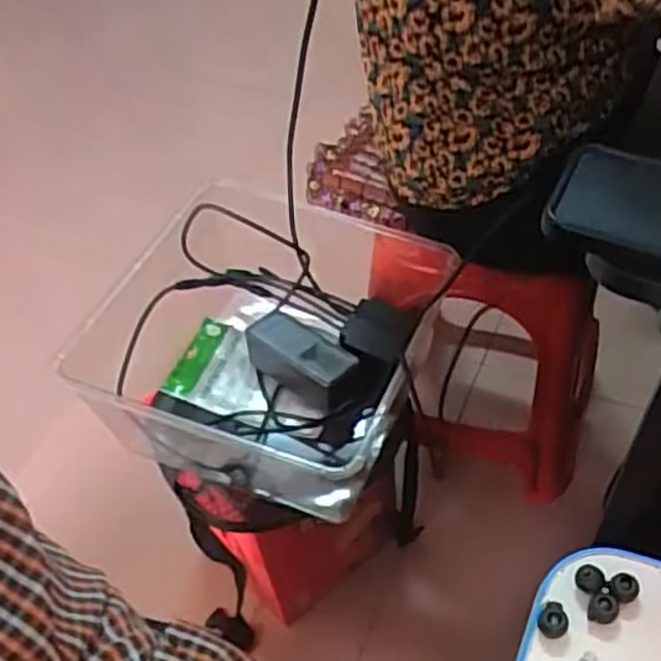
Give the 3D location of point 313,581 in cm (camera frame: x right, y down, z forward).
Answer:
(-2.2, 34.1, 103.4)

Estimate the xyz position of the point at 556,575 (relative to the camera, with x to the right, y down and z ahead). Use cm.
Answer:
(11.9, 12.9, 38.6)

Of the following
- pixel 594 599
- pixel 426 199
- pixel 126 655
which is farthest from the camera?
pixel 426 199

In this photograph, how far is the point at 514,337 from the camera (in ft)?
4.355

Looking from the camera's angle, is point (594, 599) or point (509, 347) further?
point (509, 347)

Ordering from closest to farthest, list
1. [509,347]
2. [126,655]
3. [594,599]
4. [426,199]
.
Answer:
[126,655] → [594,599] → [426,199] → [509,347]

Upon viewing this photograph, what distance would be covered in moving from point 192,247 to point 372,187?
0.220 meters

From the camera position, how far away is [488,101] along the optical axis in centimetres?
70.2

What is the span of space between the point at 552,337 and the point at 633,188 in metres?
0.540

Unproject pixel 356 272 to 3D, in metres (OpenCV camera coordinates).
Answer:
(0.034, -0.063, 0.903)

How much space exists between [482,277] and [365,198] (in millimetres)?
172

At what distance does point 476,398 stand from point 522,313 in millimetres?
422

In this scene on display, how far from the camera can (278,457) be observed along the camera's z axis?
2.582ft

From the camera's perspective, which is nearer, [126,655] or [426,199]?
[126,655]

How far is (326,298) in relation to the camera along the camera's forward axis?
2.976ft

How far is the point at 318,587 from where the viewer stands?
40.86 inches

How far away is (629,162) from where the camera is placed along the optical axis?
44.1 cm

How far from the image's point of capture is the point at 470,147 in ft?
2.382

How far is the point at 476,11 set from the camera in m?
0.667

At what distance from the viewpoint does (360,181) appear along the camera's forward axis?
3.114 ft

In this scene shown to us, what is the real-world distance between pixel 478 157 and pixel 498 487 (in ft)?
1.831

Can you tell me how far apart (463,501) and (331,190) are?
47.9 cm
